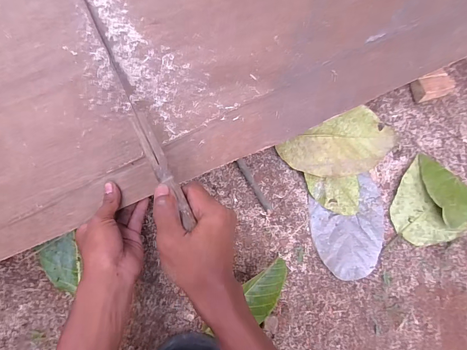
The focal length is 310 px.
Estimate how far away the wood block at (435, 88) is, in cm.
47.7
